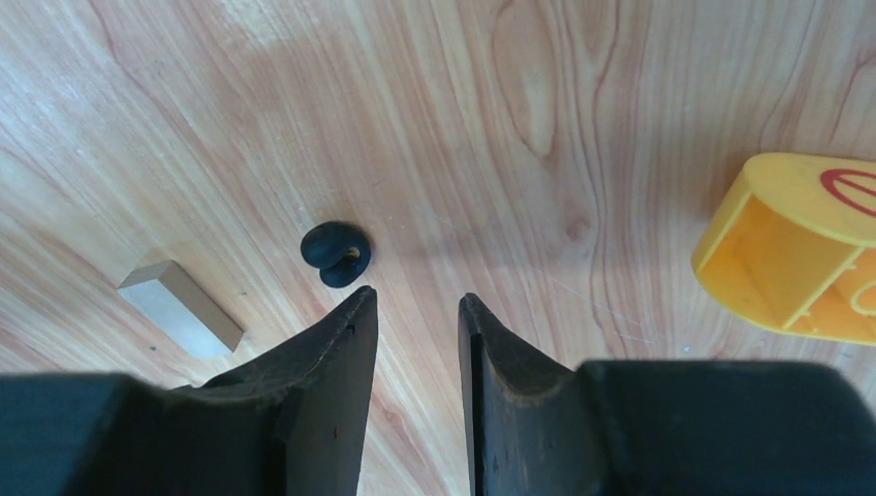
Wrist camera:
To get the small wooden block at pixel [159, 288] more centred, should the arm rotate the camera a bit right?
no
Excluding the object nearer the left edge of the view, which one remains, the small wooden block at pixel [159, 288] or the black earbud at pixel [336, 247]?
the black earbud
